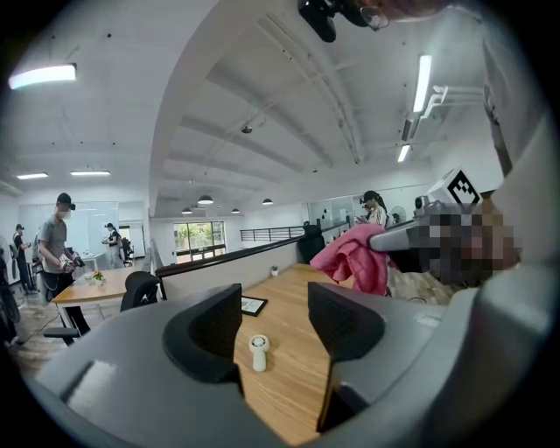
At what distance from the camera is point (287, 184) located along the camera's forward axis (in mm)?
6316

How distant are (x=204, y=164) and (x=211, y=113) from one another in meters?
2.087

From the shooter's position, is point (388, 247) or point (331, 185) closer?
point (388, 247)

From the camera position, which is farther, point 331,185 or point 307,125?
point 331,185

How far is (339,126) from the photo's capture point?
2.611 metres

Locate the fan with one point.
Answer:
(257,350)

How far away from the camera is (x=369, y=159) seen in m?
4.537

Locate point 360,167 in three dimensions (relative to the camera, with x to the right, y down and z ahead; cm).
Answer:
(346.1, -228.8, 477.1)

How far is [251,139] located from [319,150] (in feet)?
7.817

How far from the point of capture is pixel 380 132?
2.860 m

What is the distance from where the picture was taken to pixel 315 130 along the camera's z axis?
10.341 feet

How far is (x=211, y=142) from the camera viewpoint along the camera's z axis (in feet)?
10.415

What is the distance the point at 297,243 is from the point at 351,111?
299.4 cm

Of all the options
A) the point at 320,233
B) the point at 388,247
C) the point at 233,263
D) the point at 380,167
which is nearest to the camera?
the point at 388,247

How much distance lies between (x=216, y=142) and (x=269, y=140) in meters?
1.563

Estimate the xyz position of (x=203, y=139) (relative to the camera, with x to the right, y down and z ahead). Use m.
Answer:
(-2.034, -2.258, 2.981)

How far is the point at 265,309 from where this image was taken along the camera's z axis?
65.1cm

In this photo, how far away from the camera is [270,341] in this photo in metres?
0.420
